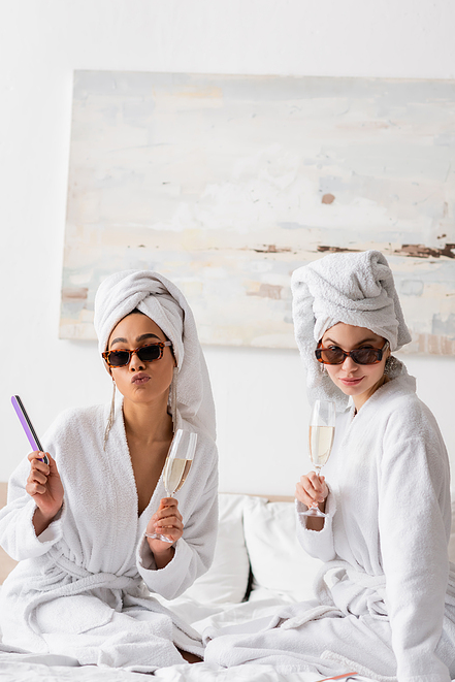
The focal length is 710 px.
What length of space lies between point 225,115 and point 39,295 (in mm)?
1323

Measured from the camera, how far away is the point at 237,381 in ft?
11.7

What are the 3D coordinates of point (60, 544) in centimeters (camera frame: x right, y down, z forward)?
(-51, 62, 215)

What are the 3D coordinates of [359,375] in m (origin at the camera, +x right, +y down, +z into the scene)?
(0.38, 0.10, 2.01)

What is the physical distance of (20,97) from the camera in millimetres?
3743

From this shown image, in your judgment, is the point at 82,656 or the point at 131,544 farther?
the point at 131,544

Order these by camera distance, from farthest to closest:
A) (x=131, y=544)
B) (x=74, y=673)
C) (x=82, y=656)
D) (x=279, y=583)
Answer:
(x=279, y=583), (x=131, y=544), (x=82, y=656), (x=74, y=673)

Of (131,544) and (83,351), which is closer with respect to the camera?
(131,544)

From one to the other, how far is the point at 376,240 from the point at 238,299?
2.42ft

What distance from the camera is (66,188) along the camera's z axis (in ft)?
12.0

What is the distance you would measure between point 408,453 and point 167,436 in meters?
0.86

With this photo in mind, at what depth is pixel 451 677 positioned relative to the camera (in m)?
1.77

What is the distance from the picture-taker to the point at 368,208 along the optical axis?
11.5ft

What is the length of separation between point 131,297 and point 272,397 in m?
1.54

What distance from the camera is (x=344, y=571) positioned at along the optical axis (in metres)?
2.10

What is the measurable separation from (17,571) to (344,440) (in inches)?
43.2

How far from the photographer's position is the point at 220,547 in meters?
3.14

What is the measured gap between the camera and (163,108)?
3608 mm

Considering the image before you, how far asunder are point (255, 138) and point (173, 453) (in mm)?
2189

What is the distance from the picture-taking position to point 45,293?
12.0ft

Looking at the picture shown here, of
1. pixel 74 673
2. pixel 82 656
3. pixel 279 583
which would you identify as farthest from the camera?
pixel 279 583

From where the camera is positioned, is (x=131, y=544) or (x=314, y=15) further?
(x=314, y=15)

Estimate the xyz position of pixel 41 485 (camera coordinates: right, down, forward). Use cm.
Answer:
(-53, 41, 200)
